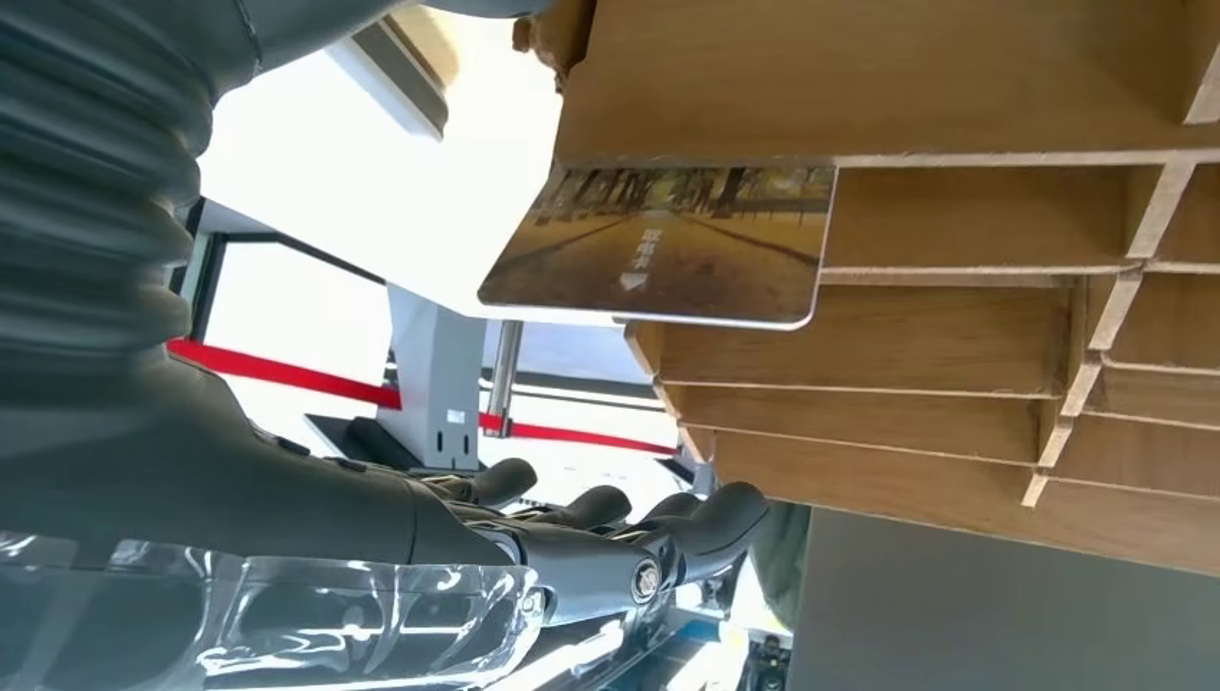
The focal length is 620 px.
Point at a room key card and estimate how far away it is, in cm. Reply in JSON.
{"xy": [663, 242], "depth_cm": 10.0}
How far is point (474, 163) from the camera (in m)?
0.32
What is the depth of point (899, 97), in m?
0.10
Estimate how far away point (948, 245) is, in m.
0.12
